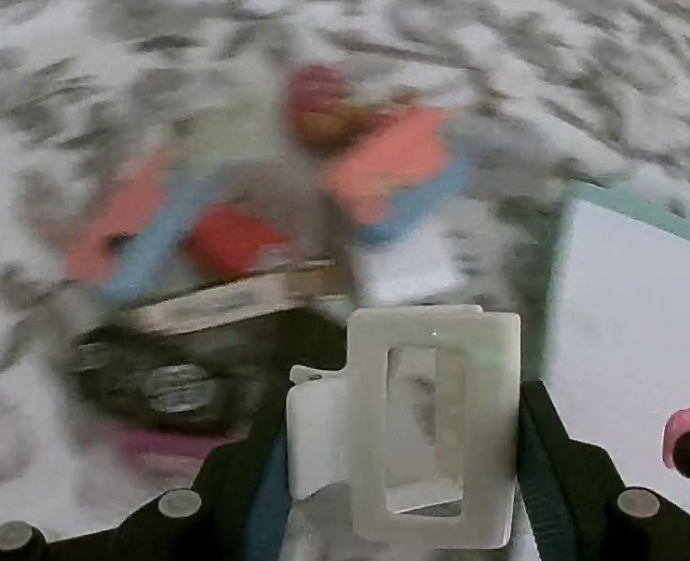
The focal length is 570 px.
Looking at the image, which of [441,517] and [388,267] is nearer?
[441,517]

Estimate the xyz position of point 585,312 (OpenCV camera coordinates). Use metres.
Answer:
(0.121, 0.017, 0.271)

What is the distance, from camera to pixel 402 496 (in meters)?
0.118

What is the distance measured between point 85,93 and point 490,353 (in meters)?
0.254

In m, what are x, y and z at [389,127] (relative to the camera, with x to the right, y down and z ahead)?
(0.019, -0.066, 0.241)

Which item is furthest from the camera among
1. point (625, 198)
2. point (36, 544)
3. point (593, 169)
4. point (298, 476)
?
point (593, 169)

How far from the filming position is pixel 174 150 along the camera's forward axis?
25.7cm

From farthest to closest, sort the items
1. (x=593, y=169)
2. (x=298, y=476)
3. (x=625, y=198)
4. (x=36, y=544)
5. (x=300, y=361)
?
(x=593, y=169)
(x=625, y=198)
(x=300, y=361)
(x=298, y=476)
(x=36, y=544)

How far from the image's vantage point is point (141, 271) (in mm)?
221

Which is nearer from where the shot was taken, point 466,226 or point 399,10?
point 466,226

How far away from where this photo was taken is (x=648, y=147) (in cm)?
31.5

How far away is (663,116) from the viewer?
0.326m

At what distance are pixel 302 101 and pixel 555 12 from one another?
213 mm

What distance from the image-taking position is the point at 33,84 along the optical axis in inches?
10.42

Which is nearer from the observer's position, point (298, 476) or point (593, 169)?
point (298, 476)

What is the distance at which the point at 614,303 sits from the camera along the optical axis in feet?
0.903

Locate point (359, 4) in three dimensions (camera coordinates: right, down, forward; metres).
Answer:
(0.006, -0.163, 0.312)

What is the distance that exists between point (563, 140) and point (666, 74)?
137 millimetres

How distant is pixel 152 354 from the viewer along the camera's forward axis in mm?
211

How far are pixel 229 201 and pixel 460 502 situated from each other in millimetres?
185

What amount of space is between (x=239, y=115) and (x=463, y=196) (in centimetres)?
12.1

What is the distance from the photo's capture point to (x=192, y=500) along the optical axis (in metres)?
0.083

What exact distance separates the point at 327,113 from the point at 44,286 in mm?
152
